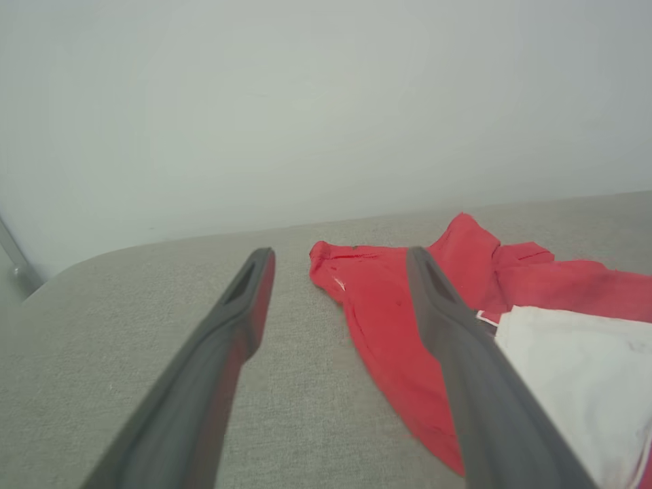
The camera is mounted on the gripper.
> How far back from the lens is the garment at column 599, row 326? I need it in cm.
21.7 centimeters
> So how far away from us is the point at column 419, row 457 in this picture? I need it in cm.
19.3 centimeters
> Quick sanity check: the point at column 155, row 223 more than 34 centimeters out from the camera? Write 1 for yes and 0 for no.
1
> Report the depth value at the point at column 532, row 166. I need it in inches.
24.9 inches
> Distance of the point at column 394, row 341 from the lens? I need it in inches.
9.9 inches
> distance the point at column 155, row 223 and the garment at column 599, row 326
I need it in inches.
27.9 inches
